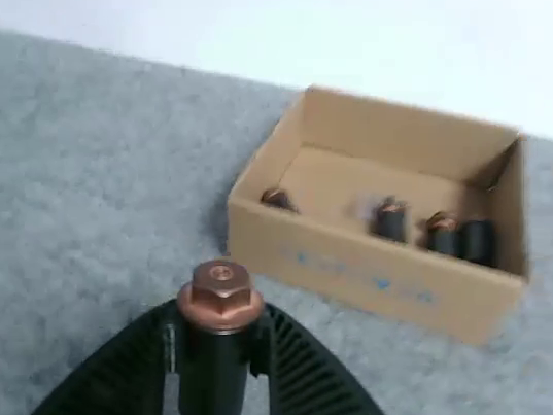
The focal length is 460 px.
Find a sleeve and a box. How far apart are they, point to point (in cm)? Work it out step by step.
Sleeve: pixel (211, 373), depth ~ 11.7 cm
Box: pixel (365, 275), depth ~ 24.0 cm
Offset across the image ~ 7.2 cm
Depth offset = 24.0 - 11.7 = 12.3 cm
Total distance = sqrt(offset across the image**2 + depth offset**2) = sqrt(7.2**2 + 12.3**2) = 14.3 cm
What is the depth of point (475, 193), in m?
0.338
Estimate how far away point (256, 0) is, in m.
0.417
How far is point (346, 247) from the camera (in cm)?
23.3
